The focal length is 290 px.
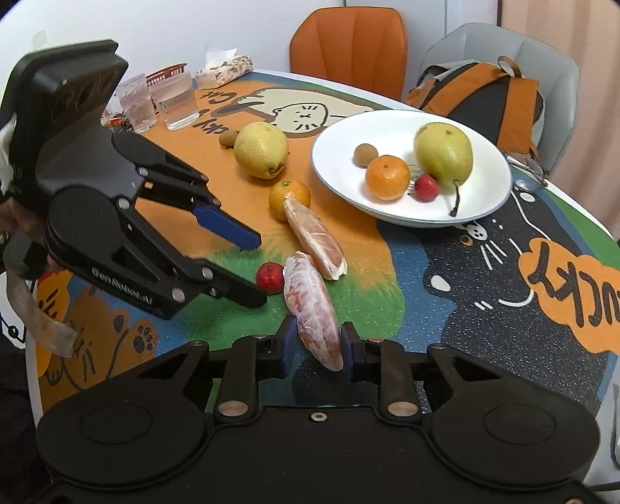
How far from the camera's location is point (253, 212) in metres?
0.293

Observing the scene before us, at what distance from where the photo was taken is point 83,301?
9.51 inches

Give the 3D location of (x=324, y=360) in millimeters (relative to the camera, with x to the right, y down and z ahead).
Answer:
(3, 53, 141)

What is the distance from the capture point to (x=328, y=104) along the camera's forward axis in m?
0.453

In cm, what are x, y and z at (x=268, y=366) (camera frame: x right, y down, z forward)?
(-1.8, 3.9, 9.7)

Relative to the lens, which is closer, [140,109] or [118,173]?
[118,173]

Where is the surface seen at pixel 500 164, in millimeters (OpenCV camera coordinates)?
(191, -96, 249)

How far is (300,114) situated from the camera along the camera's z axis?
437mm

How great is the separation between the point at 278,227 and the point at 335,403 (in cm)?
16.8

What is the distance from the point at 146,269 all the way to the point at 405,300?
6.93 inches

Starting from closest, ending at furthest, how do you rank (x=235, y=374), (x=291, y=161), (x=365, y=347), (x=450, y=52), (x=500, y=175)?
(x=235, y=374), (x=365, y=347), (x=500, y=175), (x=291, y=161), (x=450, y=52)

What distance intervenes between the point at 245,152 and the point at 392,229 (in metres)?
0.173

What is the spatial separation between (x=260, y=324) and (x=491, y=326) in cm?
17.6

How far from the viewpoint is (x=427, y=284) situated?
21.7 centimetres

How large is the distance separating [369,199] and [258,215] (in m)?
0.112

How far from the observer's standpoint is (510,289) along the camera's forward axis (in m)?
0.203

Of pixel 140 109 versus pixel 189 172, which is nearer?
pixel 189 172

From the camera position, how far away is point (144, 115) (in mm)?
494

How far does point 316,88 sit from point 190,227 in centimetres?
41.0

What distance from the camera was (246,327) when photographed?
0.694 ft

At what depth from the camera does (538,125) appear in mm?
436

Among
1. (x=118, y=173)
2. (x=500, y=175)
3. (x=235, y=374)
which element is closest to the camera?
(x=235, y=374)

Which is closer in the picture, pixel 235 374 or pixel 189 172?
pixel 235 374
